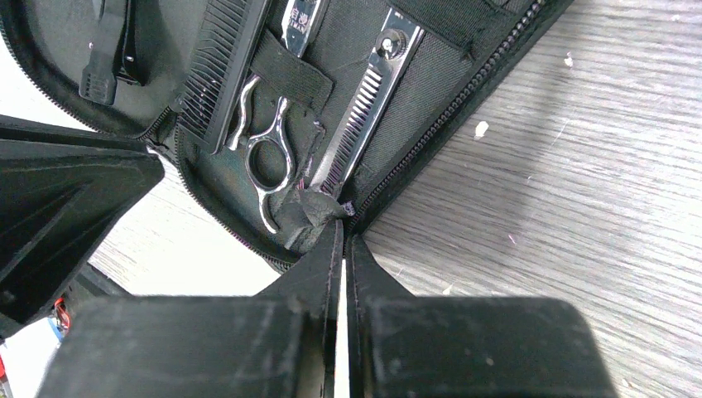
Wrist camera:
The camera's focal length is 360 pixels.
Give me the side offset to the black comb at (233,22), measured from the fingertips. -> 4 cm to the left
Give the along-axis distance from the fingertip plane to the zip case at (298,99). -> 3 cm
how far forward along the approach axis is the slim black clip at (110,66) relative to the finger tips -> 6 cm
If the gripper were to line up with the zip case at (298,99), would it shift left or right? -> left
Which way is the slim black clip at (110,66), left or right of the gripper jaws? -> left
